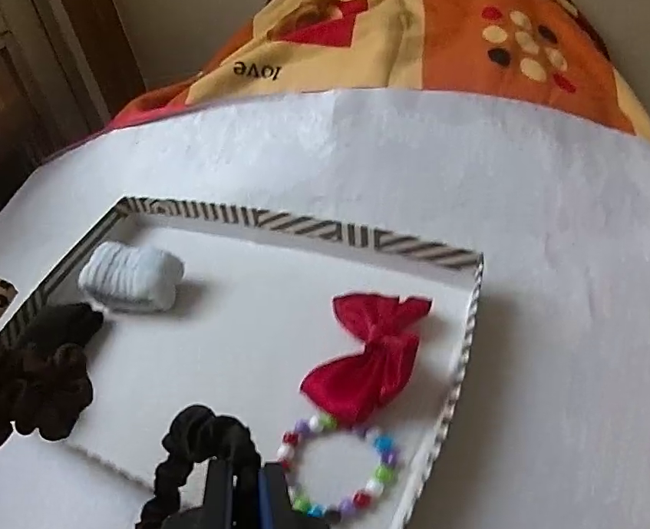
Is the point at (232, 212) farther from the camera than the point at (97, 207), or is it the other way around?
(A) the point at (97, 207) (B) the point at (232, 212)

(A) the point at (97, 207)

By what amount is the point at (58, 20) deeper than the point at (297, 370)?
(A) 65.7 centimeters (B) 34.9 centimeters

(B) 34.9 centimeters

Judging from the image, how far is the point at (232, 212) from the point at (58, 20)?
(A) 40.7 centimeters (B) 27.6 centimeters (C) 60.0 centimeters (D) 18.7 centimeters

(C) 60.0 centimeters

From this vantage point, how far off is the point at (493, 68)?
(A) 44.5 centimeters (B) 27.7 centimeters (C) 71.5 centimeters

(A) 44.5 centimeters

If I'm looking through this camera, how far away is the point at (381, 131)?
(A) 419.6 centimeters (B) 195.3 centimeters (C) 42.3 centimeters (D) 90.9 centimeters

(C) 42.3 centimeters

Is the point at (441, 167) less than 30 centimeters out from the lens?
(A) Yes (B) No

(B) No

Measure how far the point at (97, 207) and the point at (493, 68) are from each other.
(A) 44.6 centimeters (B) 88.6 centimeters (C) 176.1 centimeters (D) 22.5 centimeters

(A) 44.6 centimeters

